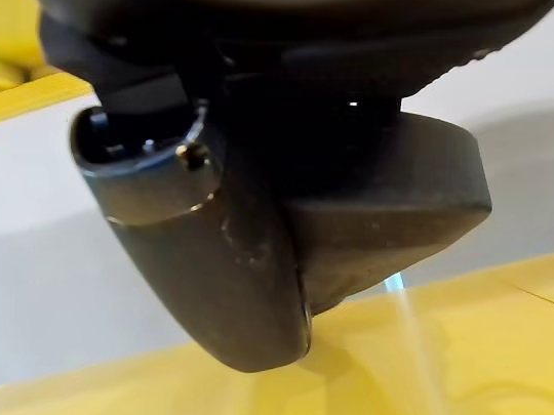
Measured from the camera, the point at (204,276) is 6 cm away.
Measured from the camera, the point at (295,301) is 7 cm away.
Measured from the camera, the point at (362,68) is 5 cm away.
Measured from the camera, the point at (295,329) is 7 cm away.
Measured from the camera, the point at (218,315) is 7 cm away.
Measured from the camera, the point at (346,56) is 5 cm away.
